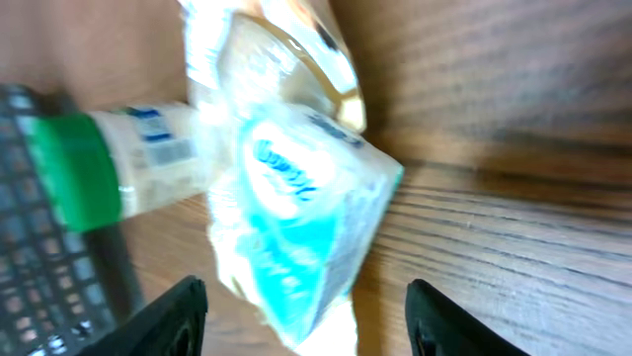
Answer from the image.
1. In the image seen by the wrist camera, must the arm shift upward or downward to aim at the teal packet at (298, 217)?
up
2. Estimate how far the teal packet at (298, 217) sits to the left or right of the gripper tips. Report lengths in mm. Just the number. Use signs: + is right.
-5
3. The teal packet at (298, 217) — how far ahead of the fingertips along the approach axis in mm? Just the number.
12
